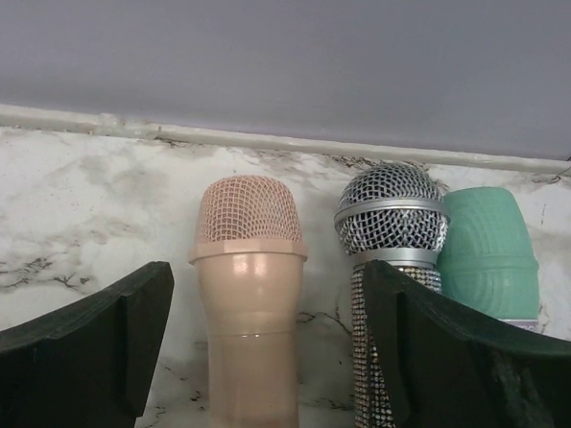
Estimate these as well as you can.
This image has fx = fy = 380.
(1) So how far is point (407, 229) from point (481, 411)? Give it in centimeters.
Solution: 9.2
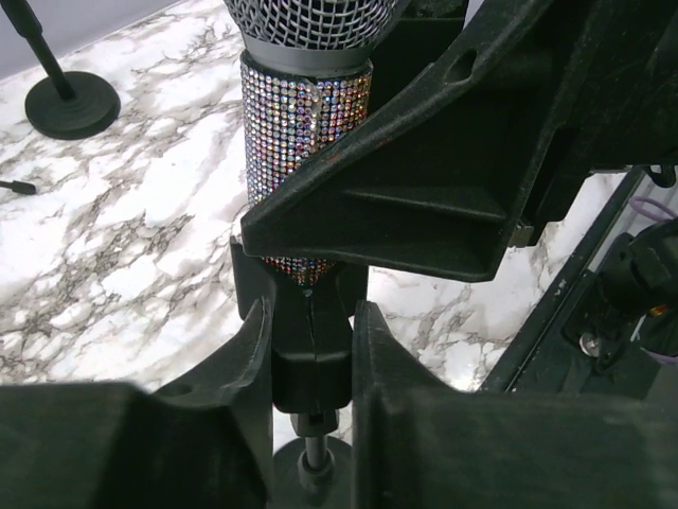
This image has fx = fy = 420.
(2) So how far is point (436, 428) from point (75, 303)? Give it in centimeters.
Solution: 49.3
